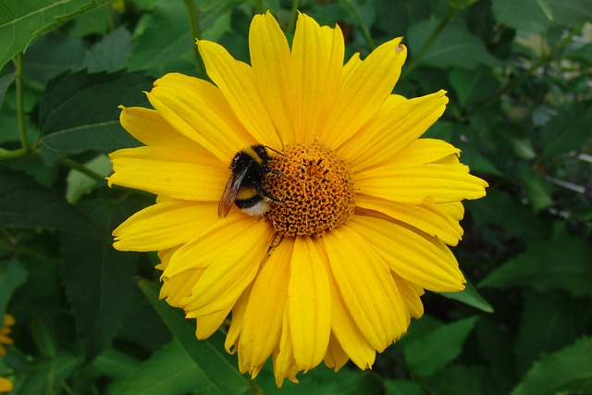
From the lens, the flower head at (311, 191) is about 7.2 inches away.
The longest visible dimension of the flower petal at (265, 308) is 1.1 inches.
To fit around the flower head at (311, 191), the fingers should spread 2.9 inches.
The flower petal at (265, 308) is roughly 0.3 inches across.
The 3D distance between the bee at (248, 182) and the flower head at (311, 191) comes to 0.6 inches.
The camera is separated from the flower petal at (265, 308) by 6.5 inches.
